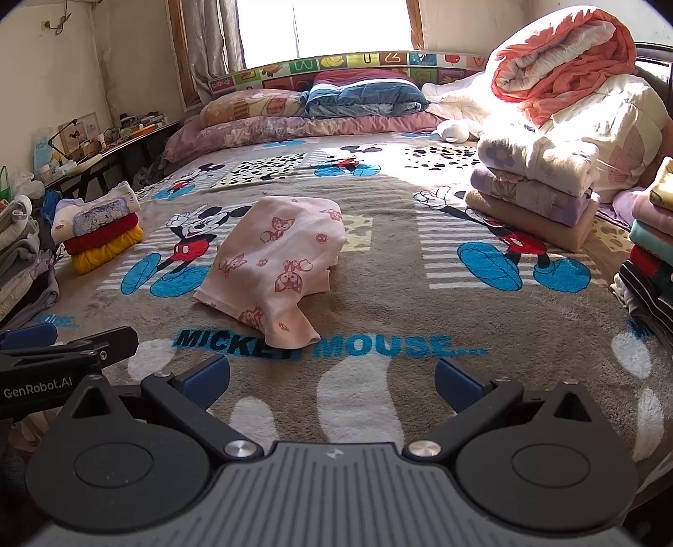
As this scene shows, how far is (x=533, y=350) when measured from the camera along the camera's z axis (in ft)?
0.899

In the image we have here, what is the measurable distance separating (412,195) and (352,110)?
0.840 m

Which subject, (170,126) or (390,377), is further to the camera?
(170,126)

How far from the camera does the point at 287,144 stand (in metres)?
1.214

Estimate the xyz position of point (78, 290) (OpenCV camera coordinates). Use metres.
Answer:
(-0.522, 0.014, 0.487)

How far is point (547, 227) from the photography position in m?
0.420

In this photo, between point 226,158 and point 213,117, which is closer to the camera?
point 226,158

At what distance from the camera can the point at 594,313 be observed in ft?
0.952

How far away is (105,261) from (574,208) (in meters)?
0.903

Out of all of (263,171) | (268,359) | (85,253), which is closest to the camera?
(268,359)

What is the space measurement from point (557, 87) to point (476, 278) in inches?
29.09

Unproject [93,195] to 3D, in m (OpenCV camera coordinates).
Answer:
(-1.681, -0.627, 1.670)

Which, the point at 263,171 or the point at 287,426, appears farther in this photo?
the point at 263,171

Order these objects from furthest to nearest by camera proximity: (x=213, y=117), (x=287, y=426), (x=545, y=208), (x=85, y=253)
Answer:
(x=213, y=117), (x=85, y=253), (x=545, y=208), (x=287, y=426)

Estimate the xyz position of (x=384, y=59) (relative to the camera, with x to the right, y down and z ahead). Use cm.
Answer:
(28.7, -123.0, 138.6)

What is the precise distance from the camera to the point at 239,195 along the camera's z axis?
0.750 metres

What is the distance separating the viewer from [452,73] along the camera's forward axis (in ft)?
4.512

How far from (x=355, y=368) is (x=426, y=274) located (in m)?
0.173

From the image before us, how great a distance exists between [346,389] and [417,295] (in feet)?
0.497

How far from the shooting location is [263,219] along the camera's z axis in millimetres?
428

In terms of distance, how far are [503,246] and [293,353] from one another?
350 millimetres

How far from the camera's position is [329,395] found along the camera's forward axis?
279mm

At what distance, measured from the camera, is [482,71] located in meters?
1.205
